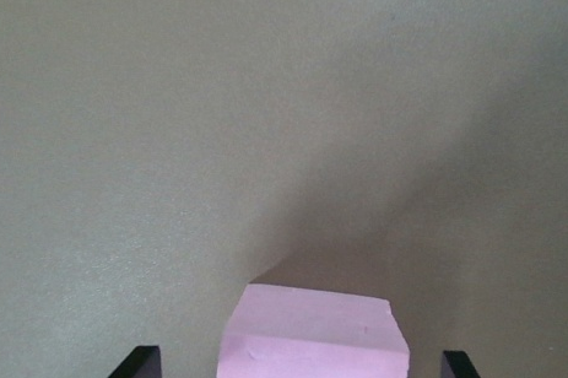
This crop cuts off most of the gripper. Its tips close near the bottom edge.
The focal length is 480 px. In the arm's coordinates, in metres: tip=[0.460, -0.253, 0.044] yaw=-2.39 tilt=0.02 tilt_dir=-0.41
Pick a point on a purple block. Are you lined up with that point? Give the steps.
Purple block: pixel (315, 361)
Spot straight below the gripper: (301, 374)
Offset right in the image ≈ 0.005 m
Offset up in the image ≈ 0.008 m
Image right, in the arm's axes = (cos(yaw), sin(yaw)) = (cos(-2.39), sin(-2.39)) = (-0.731, -0.683)
Image up, in the arm's axes = (-sin(yaw), cos(yaw)) = (0.683, -0.731)
Move = offset right * image right + offset up * image up = 0.005 * (-0.731, -0.683) + 0.008 * (0.683, -0.731) = (0.002, -0.009) m
Target = tip + move = (0.460, -0.253) + (0.002, -0.009) = (0.462, -0.262) m
Distance to move = sqrt(0.002^2 + (-0.009)^2) = 0.009 m
Lined up (within 0.02 m)? 0.009 < 0.02, so yes
